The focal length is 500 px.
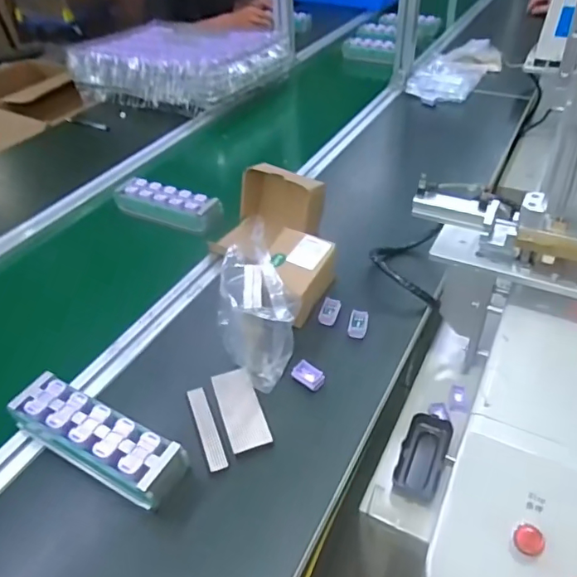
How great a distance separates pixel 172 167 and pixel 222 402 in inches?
27.46

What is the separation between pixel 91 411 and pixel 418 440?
389 mm

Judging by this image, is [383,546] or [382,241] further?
[382,241]

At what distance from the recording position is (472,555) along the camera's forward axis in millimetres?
454

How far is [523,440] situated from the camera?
471mm

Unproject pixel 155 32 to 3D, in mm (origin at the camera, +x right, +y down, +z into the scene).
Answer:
(-379, -728, 1427)

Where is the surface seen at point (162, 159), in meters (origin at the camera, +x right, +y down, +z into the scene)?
(-0.271, -0.276, 1.073)

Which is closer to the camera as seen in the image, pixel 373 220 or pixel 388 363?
pixel 388 363

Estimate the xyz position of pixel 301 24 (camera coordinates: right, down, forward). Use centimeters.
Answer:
(4.2, -86.2, 163.6)

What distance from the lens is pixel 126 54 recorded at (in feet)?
3.974

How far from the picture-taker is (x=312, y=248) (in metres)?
0.687

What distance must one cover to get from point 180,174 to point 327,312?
63.7cm

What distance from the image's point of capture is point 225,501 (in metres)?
0.487

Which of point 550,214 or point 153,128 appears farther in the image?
point 153,128

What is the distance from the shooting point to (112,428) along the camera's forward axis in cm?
49.9

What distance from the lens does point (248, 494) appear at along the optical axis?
0.490 meters

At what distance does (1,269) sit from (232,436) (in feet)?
1.793

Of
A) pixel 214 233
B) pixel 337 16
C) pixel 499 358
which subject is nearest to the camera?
pixel 499 358

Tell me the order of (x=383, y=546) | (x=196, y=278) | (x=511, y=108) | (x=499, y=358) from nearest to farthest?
(x=499, y=358), (x=383, y=546), (x=196, y=278), (x=511, y=108)

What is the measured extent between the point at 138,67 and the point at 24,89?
154.5 centimetres

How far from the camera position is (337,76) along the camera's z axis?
152.6 cm

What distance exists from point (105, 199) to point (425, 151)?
0.752 metres

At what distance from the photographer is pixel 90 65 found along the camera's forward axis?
123.2 centimetres
